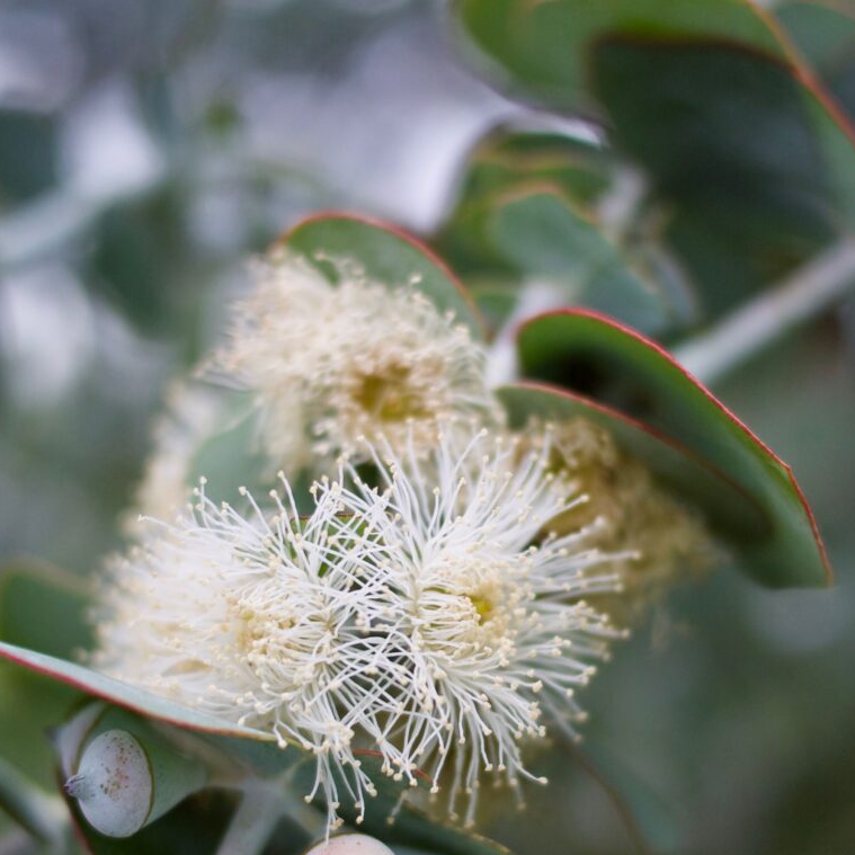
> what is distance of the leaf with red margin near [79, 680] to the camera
Approx. 5.1 inches
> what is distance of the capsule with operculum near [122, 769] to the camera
Approx. 5.4 inches
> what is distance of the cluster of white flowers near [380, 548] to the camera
Approx. 5.9 inches
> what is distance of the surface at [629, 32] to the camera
Approx. 6.9 inches
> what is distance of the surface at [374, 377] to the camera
Approx. 6.5 inches
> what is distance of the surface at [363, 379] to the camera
Approx. 6.5 inches
